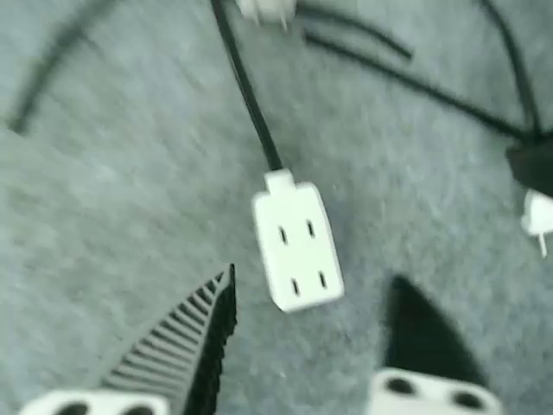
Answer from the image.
measured distance the white outlet socket located at (295, 251) to pixel (416, 258): 0.063 m
measured distance pixel (390, 130) to pixel (53, 41): 0.146 m
measured distance pixel (43, 312) to pixel (507, 276): 0.202 m
